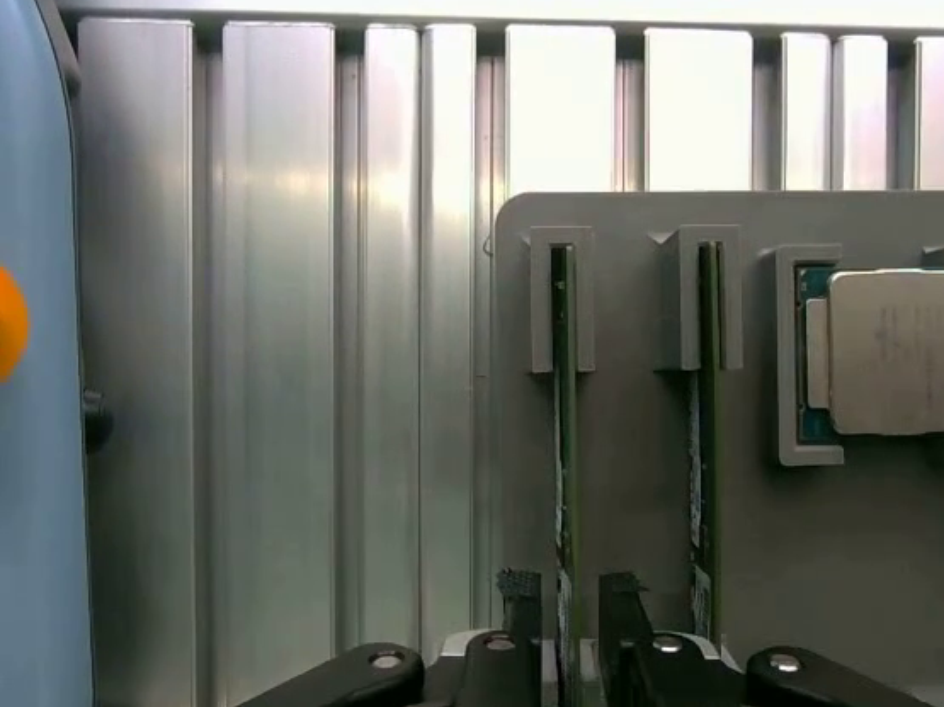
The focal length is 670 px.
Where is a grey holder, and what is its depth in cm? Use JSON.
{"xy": [851, 563], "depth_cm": 18.7}
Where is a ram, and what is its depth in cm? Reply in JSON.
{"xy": [562, 410], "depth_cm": 16.7}
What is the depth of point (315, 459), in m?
0.193
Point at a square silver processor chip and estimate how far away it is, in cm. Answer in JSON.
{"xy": [897, 352], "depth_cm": 17.2}
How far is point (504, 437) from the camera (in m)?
0.186
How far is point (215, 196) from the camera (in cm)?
19.1
